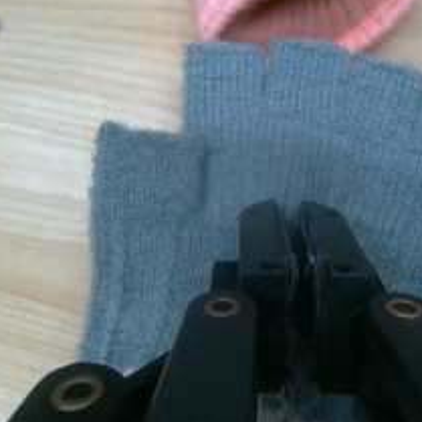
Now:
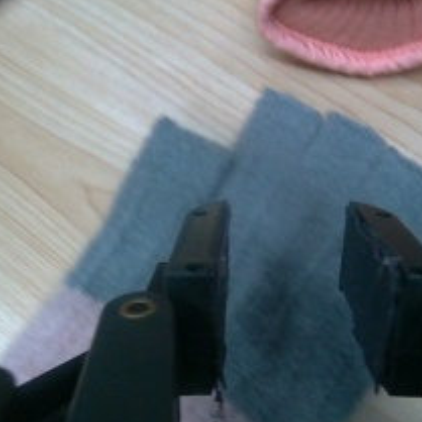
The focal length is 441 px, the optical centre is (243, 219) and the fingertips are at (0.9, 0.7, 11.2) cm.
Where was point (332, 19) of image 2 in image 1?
[273, 32]
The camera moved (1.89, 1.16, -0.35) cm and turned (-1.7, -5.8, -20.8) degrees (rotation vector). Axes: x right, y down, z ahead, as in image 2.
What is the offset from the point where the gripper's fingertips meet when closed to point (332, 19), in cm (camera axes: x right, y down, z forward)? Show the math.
Match in image 1: (273, 32)
Lens distortion: small
Without the rotation = (273, 32) rotated by (1.7, 5.8, 20.8) degrees = (387, 45)
Parallax in x = 387 − 332 = 55 px
Pixels from centre = 387 − 243 = 144 px
Depth = (focal length × move right − pixels from centre × move ahead) / parallax = (441 × 1.89 − 144 × (-0.35)) / 55 = (833.49 − (-50.4)) / 55 = 883.89 / 55 = 16.1 cm
Right of the camera = (x − centre x) × depth / focal length = (332 − 243) × 16.1 / 441 = 3.2 cm
Down from the camera = (y − centre y) × depth / focal length = (19 − 219) × 16.1 / 441 = -7.3 cm
Offset = (right, down, depth) − fingertips = (3.2, -7.3, 16.1) − (0.9, 0.7, 11.2) = (2.3, -8.0, 4.9) cm
Would closing now pinch that exact spot? no
